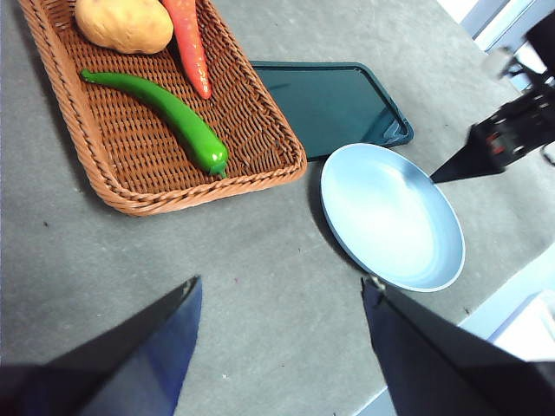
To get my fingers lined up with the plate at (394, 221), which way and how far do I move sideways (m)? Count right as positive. +0.133
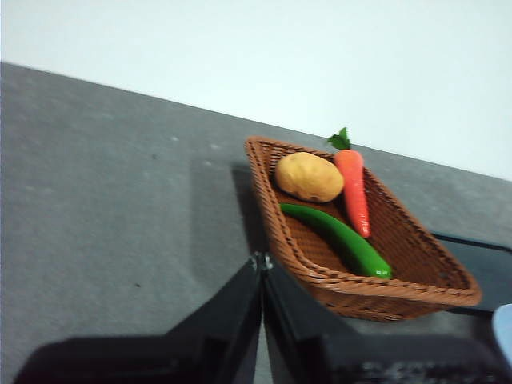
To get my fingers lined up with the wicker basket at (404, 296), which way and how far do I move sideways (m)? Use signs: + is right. +0.112
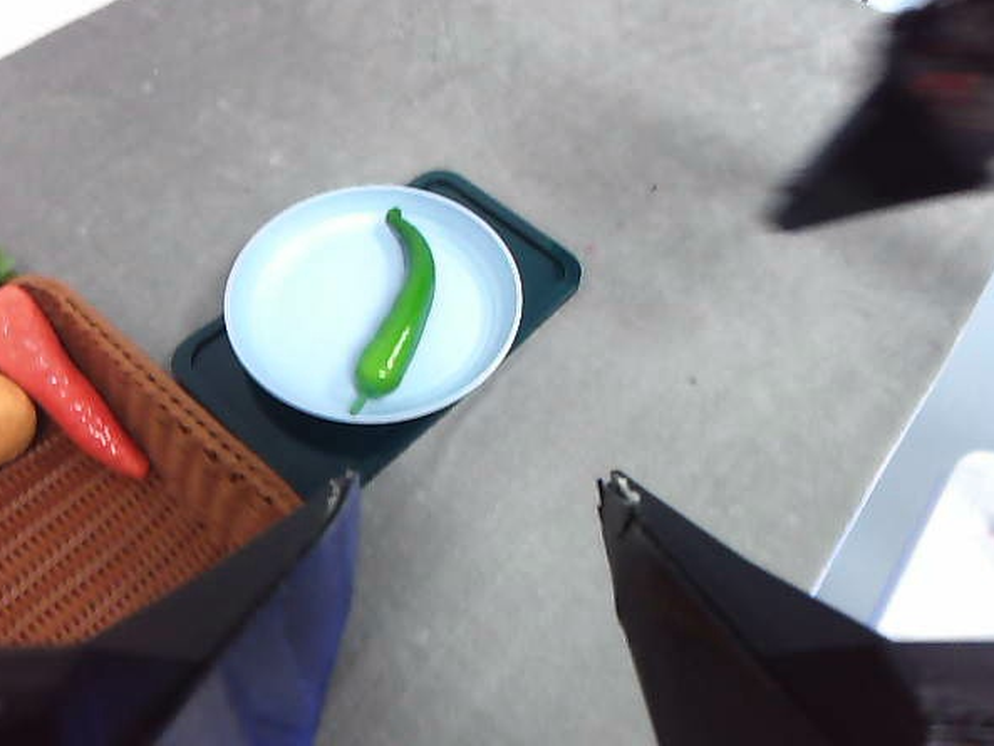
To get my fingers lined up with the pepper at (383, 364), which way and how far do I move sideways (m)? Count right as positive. -0.066
